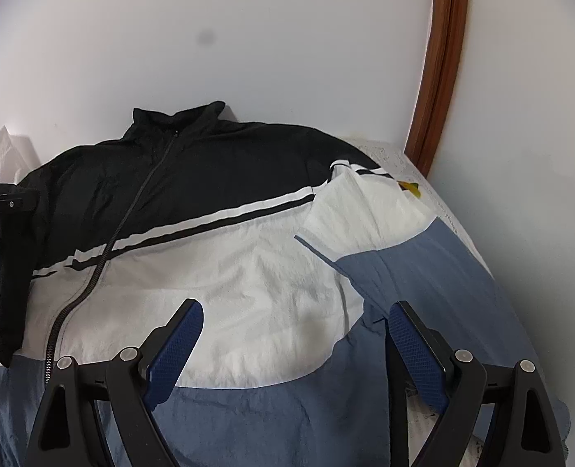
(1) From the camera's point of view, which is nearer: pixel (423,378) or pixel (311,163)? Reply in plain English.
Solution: Pixel (423,378).
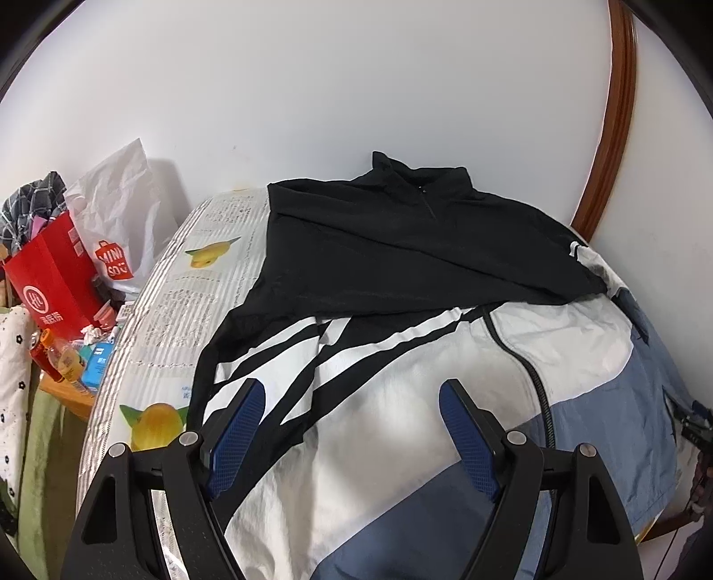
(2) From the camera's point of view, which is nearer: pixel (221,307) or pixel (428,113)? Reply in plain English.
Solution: Pixel (221,307).
